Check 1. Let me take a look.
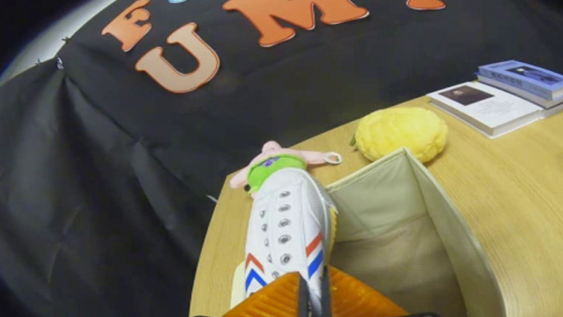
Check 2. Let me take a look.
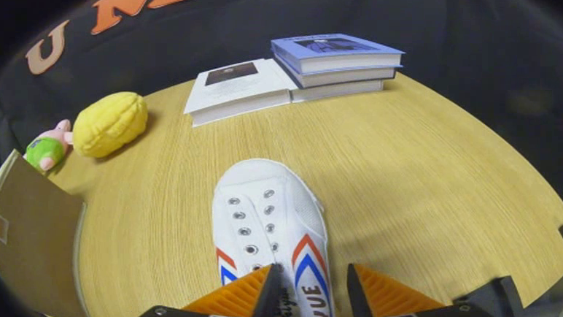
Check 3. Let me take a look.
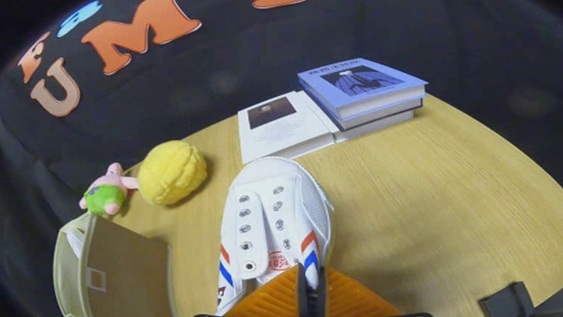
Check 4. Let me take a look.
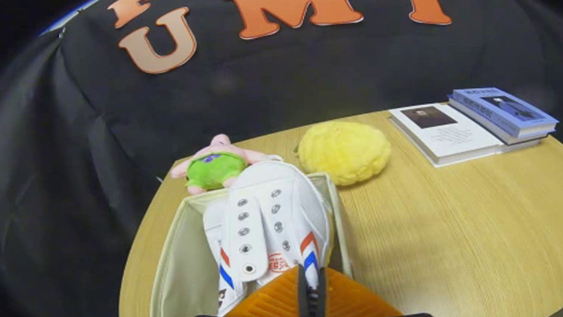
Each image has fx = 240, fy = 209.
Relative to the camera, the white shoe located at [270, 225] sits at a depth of 6.0 in.
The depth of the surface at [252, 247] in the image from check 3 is 5.4 in.
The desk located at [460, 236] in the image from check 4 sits 9.5 in from the camera.
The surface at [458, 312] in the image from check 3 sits 5.4 in from the camera.
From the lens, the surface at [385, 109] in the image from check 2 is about 12.8 in away.
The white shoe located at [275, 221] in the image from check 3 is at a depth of 6.0 in.
